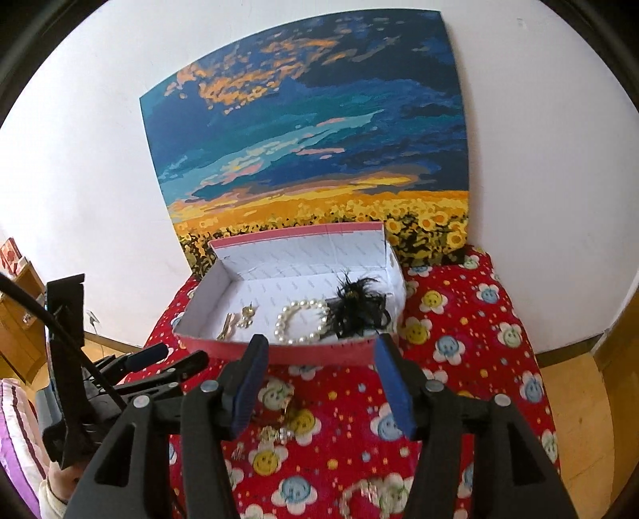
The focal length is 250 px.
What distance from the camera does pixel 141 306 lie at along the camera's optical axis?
0.679m

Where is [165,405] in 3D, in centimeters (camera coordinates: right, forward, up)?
(-5.4, 6.5, -4.5)

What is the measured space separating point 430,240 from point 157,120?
1.593ft

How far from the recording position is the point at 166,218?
17.34 inches

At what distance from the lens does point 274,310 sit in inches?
13.49

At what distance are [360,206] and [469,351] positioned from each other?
9.13 inches

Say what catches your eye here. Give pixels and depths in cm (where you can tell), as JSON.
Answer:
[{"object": "sunflower painting", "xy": [312, 160], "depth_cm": 29.9}, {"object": "pearl bracelet", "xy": [302, 321]}]

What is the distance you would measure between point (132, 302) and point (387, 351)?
0.911m

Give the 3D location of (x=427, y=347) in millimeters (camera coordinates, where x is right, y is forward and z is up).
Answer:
(119, 248, -79)

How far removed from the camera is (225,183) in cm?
33.4

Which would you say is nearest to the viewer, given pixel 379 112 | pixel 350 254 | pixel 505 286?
pixel 379 112

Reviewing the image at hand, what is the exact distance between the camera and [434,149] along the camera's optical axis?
0.857 ft

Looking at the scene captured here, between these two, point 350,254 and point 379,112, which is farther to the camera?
point 350,254

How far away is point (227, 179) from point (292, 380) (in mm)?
294

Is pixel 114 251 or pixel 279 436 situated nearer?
pixel 279 436

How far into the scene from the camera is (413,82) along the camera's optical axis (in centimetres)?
21.6

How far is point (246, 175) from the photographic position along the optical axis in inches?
12.72

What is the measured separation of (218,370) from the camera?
277mm
